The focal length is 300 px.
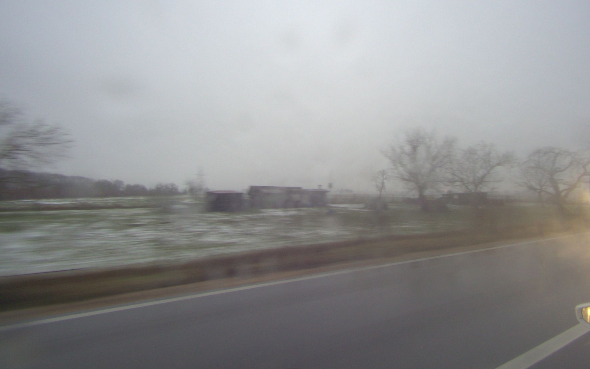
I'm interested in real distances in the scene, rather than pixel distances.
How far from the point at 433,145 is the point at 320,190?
16789mm

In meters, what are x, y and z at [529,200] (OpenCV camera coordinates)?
(14.81, 0.84, 19.30)

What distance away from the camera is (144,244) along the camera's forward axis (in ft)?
42.8

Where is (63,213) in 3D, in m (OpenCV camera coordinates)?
(-21.89, 2.38, 28.33)

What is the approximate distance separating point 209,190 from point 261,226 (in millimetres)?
18110

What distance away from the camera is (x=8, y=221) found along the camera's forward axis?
21.6 metres

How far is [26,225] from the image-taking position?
1940cm

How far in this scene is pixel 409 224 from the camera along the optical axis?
21.5 metres

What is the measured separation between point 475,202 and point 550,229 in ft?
10.6

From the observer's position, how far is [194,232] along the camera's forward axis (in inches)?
641

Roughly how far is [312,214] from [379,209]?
1657cm

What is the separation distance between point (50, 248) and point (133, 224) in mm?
8794

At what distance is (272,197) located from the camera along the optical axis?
42190mm

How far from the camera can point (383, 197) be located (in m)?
12.5

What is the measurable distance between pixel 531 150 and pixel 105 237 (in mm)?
45120

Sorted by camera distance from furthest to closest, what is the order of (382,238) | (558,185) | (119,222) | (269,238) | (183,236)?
1. (558,185)
2. (119,222)
3. (183,236)
4. (269,238)
5. (382,238)

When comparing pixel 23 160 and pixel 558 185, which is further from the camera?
pixel 558 185

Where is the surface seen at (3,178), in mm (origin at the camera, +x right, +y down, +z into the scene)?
(-27222, -707, 28031)

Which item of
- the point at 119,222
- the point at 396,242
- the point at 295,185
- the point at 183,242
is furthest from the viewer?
the point at 295,185

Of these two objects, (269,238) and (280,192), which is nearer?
(269,238)

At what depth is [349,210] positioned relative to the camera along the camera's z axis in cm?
3446

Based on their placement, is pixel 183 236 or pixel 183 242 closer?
pixel 183 242

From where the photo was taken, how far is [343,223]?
2133 centimetres
